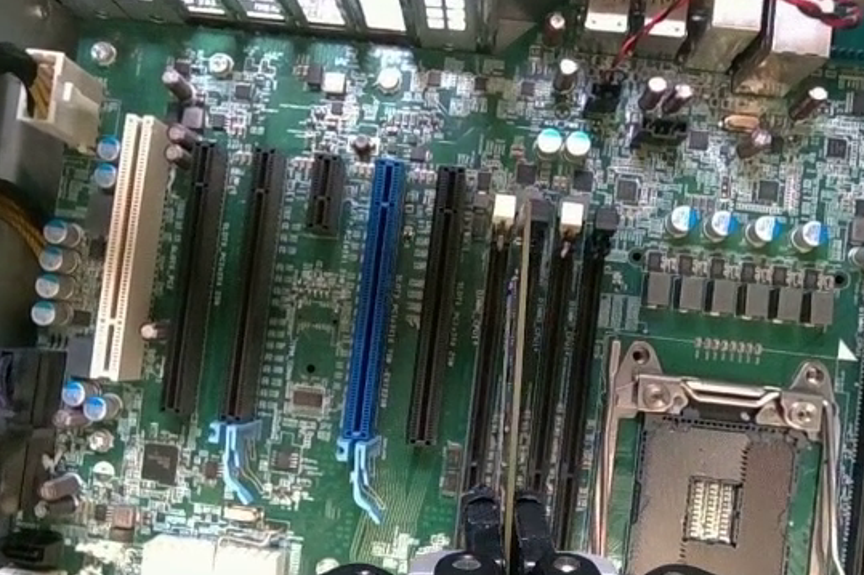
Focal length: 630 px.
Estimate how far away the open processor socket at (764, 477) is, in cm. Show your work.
Actual size ≈ 6.2 cm
Edges: (637, 483), (835, 474)
Size in pixels = √((835 - 637)² + (483 - 474)²) = 198 px
Depth = focal length · actual size / size in pixels = 630 · 6.2 / 198 = 19.7 cm
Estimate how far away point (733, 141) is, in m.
0.207
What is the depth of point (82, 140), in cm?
20.9
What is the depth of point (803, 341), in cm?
20.4
